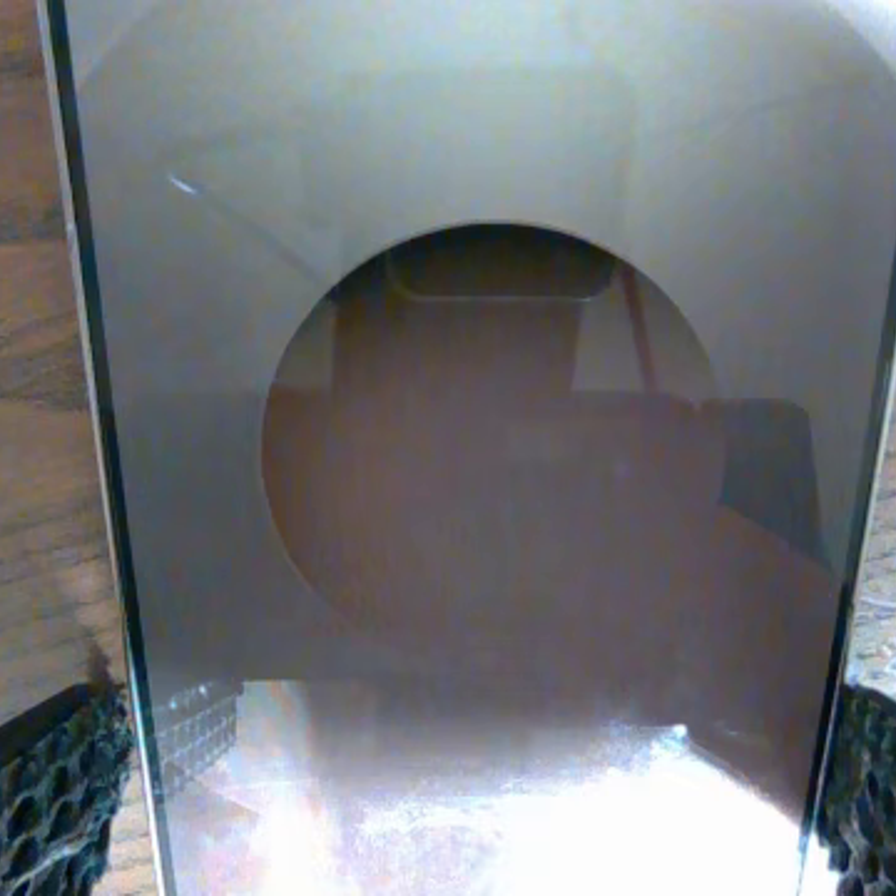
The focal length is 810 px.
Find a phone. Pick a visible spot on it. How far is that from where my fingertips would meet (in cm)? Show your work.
Where the fingertips would meet: pixel (467, 734), depth ≈ 9.5 cm
Phone: pixel (496, 237), depth ≈ 8.0 cm
Ahead = object depth - fingertip depth = 8.0 - 9.5 = -1.5 cm
Right of the fingertips ≈ 0.3 cm
Down from the fingertips ≈ -5.5 cm
Distance = √(ahead² + right² + down²) = √((-1.5)² + 0.3² + (-5.5)²) = 5.7 cm
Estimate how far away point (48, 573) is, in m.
0.090
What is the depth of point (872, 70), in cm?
7.8
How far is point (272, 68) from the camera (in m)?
0.074
